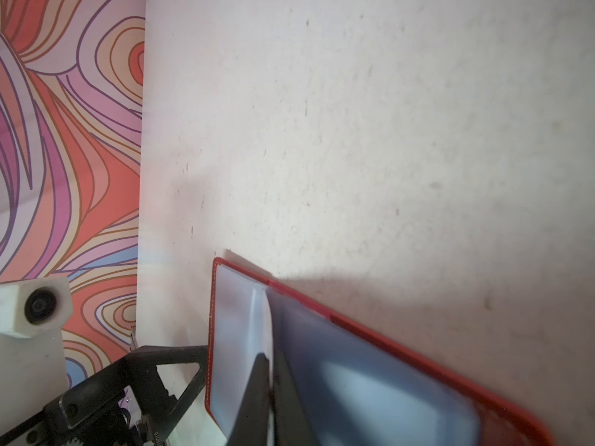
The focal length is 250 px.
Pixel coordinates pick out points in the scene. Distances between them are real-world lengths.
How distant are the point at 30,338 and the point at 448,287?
225 millimetres

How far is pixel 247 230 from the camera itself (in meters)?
0.152

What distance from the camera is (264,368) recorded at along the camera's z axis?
81mm

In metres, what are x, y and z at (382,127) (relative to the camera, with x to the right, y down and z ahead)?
(0.028, -0.030, 0.088)

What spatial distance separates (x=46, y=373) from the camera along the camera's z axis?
0.479ft

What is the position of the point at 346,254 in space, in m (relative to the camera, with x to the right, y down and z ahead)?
(0.018, 0.011, 0.098)

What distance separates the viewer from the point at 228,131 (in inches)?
6.87

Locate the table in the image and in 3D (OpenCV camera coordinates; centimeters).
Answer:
(388, 154), at (2.9, -2.1, 8.6)

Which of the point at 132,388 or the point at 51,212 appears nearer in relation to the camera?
the point at 132,388

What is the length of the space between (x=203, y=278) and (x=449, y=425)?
0.592 ft

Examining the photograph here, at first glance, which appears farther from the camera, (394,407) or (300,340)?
(300,340)

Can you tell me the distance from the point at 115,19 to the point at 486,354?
0.711m

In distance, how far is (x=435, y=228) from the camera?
0.249 feet

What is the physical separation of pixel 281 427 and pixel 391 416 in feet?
0.119

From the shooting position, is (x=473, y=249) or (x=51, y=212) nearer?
(x=473, y=249)

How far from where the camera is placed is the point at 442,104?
0.075 metres

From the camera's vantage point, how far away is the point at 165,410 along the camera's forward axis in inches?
7.11

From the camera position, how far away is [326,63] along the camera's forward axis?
107mm
